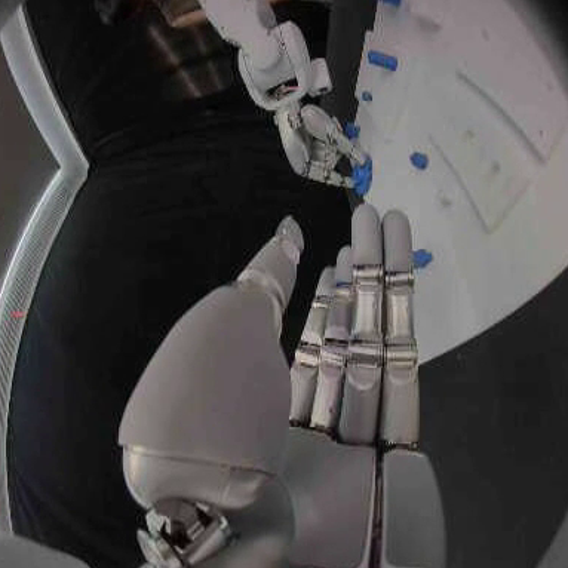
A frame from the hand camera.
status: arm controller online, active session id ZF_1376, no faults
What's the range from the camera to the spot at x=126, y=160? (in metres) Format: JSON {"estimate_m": 1.080}
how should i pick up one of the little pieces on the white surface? gently, with a fingertip pinch
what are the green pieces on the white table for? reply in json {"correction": "the pieces on the white table are blue, not green", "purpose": "unclear from the photo"}
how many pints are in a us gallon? there are 8 us pints in a us gallon.
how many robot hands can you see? two hands
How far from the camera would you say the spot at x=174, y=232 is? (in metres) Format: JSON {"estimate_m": 0.851}
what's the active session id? ZF_1376
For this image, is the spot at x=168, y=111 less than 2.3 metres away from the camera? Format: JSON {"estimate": true}
